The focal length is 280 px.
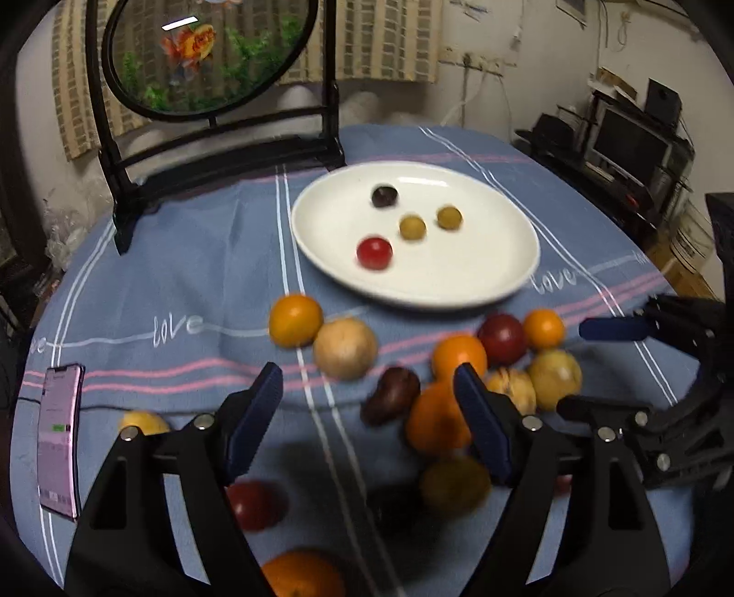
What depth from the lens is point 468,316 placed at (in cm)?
22.3

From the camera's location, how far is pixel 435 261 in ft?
0.861

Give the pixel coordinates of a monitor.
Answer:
[627, 146]

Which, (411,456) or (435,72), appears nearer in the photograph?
(411,456)

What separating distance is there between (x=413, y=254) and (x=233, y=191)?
0.275 metres

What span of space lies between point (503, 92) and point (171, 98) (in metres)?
1.286

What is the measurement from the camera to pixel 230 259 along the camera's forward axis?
25.6cm

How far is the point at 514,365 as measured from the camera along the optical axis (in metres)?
0.177

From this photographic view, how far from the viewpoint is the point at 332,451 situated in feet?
0.478

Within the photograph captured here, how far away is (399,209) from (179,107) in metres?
0.334

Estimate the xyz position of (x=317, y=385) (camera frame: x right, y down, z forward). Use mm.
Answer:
(-33, 64, 182)

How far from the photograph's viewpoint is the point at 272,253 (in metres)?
0.267

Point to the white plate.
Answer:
[459, 294]

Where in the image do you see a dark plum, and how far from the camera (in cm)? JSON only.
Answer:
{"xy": [384, 195], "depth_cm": 30.9}

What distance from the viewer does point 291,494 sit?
0.425 feet

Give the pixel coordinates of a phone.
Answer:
[60,436]

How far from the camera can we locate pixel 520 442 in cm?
6.7

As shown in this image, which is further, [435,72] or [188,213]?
[435,72]

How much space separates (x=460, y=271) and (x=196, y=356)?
0.235 metres

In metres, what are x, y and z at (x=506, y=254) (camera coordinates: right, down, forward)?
(0.147, -0.038, 0.269)

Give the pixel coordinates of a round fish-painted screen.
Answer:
(205,55)

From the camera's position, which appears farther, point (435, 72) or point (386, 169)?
point (435, 72)
